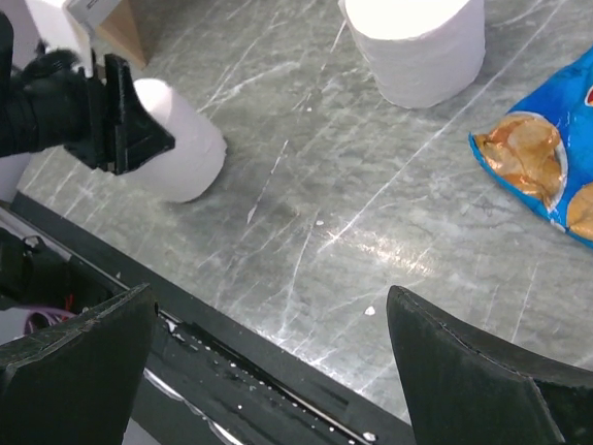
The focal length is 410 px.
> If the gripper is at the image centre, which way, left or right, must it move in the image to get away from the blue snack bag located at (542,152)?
Left
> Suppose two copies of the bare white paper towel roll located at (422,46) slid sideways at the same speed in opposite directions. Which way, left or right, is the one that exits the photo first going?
Right
